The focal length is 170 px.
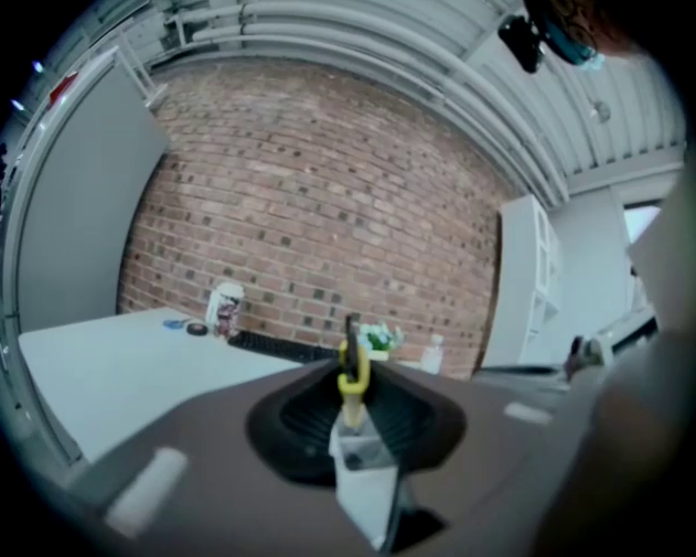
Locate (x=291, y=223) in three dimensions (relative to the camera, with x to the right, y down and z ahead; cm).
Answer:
(-22.3, -21.9, 62.3)

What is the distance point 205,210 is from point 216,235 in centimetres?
13.0

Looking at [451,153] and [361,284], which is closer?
[361,284]

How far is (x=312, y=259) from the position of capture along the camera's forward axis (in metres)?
0.64

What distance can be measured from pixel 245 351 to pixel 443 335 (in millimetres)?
920

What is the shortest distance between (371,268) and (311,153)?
589mm

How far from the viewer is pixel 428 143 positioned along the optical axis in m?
0.81

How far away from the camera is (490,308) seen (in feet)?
3.03

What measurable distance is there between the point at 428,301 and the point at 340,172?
0.74 meters

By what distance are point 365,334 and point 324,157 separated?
0.77 metres

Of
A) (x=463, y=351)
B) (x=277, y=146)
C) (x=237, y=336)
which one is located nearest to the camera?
(x=237, y=336)

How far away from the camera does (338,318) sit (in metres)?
0.67

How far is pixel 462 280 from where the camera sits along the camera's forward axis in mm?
845

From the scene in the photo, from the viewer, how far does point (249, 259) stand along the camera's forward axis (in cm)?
58.4

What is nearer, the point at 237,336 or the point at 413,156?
the point at 237,336

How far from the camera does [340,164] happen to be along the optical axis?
673mm

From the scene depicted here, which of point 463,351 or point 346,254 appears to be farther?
point 463,351

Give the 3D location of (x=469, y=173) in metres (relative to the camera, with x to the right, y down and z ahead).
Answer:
(0.856, -0.745, 0.903)

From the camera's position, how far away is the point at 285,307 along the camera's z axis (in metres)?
0.62

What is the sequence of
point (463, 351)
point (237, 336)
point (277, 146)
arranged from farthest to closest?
point (463, 351) > point (277, 146) > point (237, 336)

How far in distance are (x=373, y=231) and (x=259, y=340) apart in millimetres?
622

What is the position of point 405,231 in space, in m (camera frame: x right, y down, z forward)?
(0.272, -0.226, 0.748)

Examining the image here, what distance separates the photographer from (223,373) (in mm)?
306
